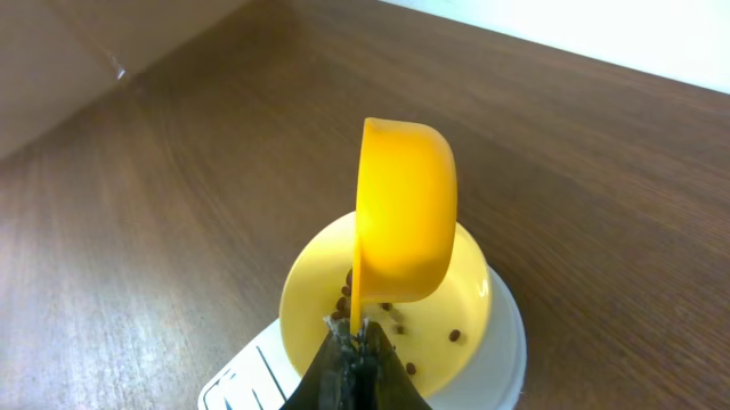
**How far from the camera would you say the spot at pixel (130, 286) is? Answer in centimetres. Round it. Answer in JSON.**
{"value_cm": 39}

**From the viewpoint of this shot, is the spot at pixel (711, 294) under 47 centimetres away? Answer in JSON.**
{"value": true}

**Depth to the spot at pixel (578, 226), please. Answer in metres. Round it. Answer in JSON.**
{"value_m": 0.28}

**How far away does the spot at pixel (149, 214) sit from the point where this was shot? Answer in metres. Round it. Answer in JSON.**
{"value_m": 0.46}

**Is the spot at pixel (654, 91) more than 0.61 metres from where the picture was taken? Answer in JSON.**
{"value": false}

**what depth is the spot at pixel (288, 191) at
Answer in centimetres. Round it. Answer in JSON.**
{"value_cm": 40}

